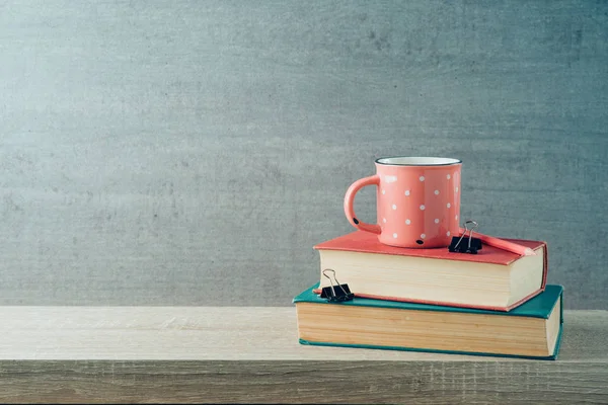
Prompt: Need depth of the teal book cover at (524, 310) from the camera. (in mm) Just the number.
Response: 1019

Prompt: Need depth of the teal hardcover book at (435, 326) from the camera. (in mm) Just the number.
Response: 1034

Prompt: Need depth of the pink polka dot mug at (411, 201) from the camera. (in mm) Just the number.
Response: 1074

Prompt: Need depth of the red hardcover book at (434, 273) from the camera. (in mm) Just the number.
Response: 1037

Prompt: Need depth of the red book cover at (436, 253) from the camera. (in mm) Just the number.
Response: 1047

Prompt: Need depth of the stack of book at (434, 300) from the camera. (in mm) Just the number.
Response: 1041

